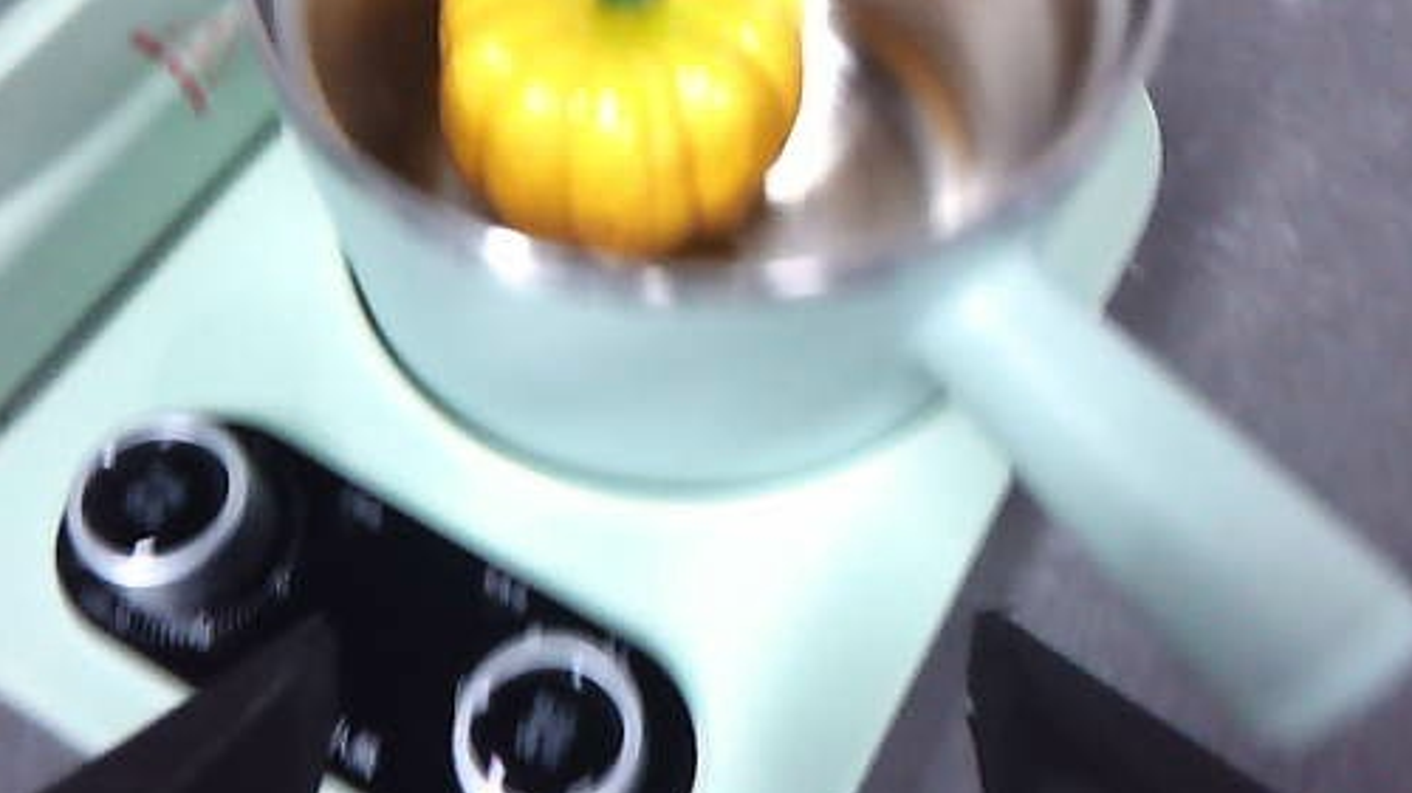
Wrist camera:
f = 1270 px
Input: Looking at this photo, what's the depth of the handle located at (1241,568)?
A: 0.038 meters
B: 0.183 meters
C: 0.084 meters
Output: B
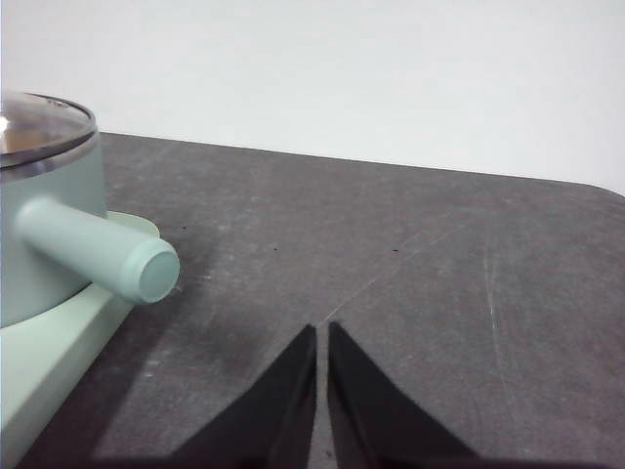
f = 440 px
Input: Looking at this photo, what's the depth of the handle?
A: 0.092 meters
B: 0.191 meters
Output: B
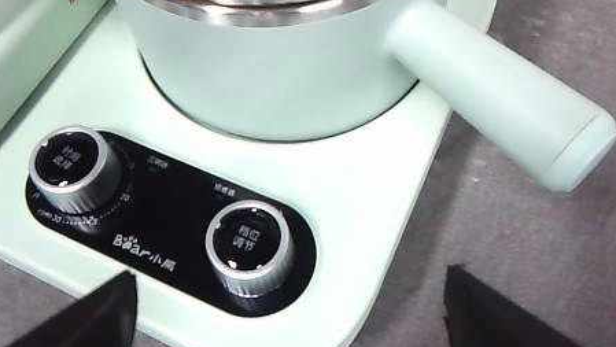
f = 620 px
Input: Looking at this photo, what's the depth of the handle located at (546,128)?
A: 0.883 meters
B: 1.856 meters
C: 0.420 meters
D: 0.200 meters
Output: D
